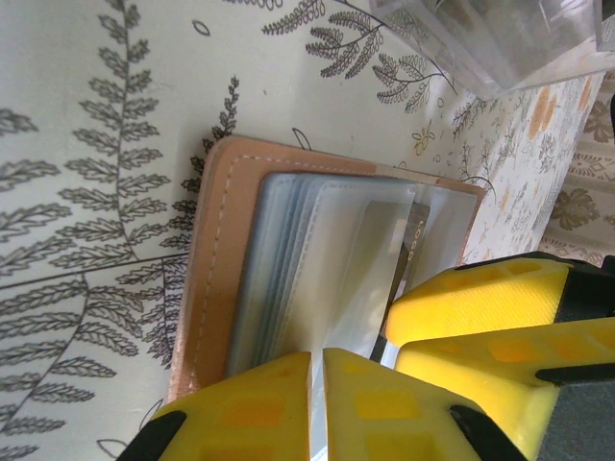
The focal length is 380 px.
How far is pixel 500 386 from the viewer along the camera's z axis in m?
0.08

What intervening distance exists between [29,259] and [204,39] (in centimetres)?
4.2

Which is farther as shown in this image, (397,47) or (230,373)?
(397,47)

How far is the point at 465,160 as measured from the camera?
180 millimetres

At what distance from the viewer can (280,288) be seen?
0.09 m

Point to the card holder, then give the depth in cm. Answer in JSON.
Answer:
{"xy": [216, 258], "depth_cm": 7.2}

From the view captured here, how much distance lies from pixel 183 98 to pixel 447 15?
0.07 meters

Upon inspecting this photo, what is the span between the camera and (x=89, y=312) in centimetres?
6.1

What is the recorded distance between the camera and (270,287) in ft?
0.27

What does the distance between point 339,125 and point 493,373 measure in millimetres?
69

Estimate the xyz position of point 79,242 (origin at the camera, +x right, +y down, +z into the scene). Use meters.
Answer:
(-0.035, 0.002, 0.056)

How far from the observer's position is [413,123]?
0.13 meters

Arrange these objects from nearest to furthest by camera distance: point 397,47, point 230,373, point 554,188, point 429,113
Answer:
point 230,373 → point 397,47 → point 429,113 → point 554,188

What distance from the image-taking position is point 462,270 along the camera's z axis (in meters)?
0.15

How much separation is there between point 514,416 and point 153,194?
0.283 ft

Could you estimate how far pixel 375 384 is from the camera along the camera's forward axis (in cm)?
7.1

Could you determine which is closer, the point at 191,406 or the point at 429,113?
the point at 191,406

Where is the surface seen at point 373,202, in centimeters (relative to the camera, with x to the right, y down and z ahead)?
(1.7, -0.8, 10.5)
